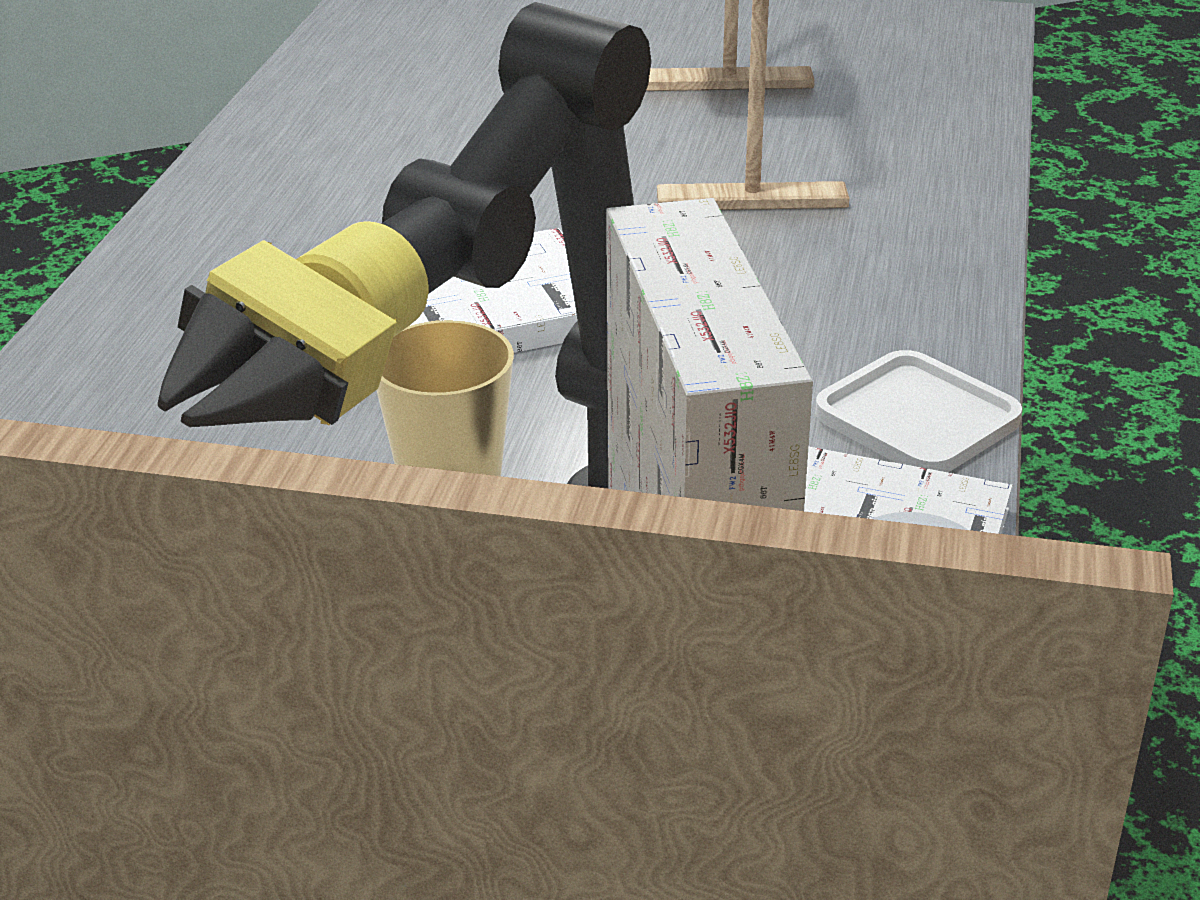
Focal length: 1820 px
Prompt: Any idea how far the cup @ column 447, row 417 is from the tray @ column 918, row 411?
Options: 35.3 centimetres | 77.5 centimetres
Response: 35.3 centimetres

Prompt: depth from camera for the tray @ column 918, row 411
Options: 177.3 centimetres | 126.5 centimetres
Response: 126.5 centimetres

Prompt: Is the spot at column 452, row 314 at a shallower depth than the spot at column 575, row 478?
Options: No | Yes
Response: No

Prompt: Please compare the spot at column 161, row 722 and the cup @ column 447, row 417 and say which is nearer to the camera.
Options: the spot at column 161, row 722 | the cup @ column 447, row 417
Response: the spot at column 161, row 722

Prompt: From the viewpoint of this shot, is the spot at column 994, row 405 under 170 centimetres away?
Options: Yes | No
Response: Yes

